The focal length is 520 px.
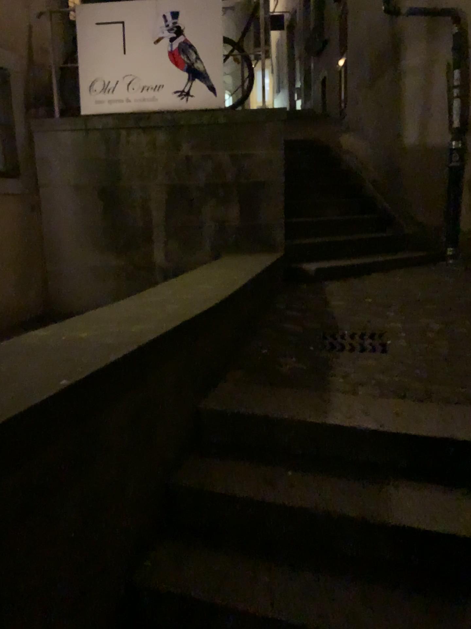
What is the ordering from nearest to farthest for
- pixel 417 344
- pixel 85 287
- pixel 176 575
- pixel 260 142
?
pixel 176 575
pixel 417 344
pixel 260 142
pixel 85 287

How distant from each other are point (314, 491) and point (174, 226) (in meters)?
3.28

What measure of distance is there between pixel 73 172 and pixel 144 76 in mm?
1026

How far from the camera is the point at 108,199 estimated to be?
4.63 m

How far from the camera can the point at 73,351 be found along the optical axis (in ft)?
5.14

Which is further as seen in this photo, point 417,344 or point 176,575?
point 417,344

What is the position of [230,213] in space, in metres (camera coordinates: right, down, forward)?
(-0.03, -0.82, 4.56)

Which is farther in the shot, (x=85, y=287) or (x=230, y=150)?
(x=85, y=287)

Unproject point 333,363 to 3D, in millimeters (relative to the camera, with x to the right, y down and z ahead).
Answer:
(484, 273, 2551)

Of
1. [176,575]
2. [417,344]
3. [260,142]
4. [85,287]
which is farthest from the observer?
[85,287]

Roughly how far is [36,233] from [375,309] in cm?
297

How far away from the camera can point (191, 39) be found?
174 inches

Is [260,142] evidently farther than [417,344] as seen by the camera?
Yes

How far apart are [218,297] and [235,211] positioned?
224 cm

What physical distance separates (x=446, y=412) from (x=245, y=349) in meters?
1.15

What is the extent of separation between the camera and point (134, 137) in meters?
4.51

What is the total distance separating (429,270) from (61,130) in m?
3.49

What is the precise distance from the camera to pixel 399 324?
10.5 ft

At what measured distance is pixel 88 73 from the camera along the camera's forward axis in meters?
4.49

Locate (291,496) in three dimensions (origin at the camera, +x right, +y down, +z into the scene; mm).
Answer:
(192, 629, 1742)

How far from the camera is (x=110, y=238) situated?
4695 mm

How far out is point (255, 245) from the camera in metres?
4.60

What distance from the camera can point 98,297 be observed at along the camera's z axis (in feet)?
15.8
